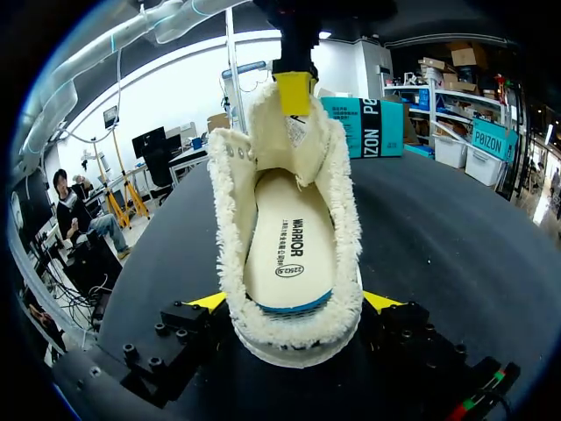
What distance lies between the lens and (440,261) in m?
0.120

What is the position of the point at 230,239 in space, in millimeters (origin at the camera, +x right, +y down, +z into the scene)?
(-31, 8, 88)

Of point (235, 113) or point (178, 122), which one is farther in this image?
point (178, 122)

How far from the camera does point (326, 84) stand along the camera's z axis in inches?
103.72

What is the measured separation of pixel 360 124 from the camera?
352 millimetres

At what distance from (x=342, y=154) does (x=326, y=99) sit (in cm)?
29.9

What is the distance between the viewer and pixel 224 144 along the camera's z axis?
0.358 feet

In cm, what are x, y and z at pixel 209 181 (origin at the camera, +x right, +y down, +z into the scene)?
(-18.1, -9.0, 36.6)

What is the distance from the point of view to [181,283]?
0.135 metres

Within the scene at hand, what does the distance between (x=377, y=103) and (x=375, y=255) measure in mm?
377

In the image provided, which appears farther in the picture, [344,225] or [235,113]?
[235,113]

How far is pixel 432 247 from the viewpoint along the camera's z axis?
0.136 metres

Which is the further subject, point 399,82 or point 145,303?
point 399,82

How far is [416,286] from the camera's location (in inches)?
4.25

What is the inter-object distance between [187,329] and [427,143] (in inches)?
132.39

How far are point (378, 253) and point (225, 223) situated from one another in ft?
0.399

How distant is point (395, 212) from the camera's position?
192 millimetres

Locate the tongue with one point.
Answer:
(295,132)

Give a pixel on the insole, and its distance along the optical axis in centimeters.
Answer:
(294, 250), 11.3 centimeters
